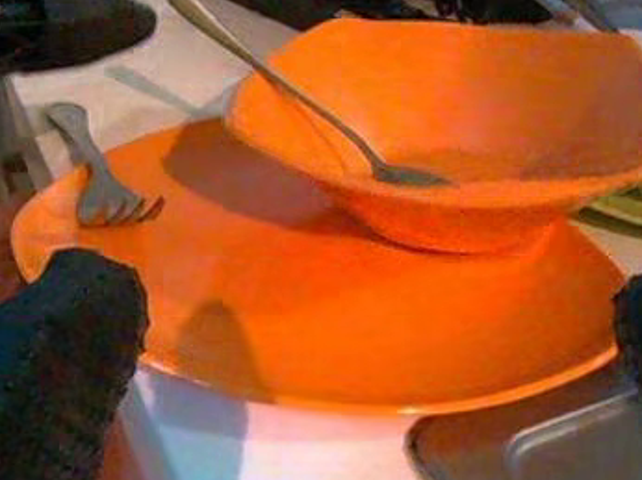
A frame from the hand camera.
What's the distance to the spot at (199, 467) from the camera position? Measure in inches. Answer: 8.4 in.
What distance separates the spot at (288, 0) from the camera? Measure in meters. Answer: 0.596 m.
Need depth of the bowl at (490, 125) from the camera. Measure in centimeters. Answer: 35.4 cm.
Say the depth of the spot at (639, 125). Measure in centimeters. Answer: 30.1 cm.
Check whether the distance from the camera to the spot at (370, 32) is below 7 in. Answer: No.
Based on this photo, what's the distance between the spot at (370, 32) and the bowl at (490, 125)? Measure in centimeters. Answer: 7.6 cm.
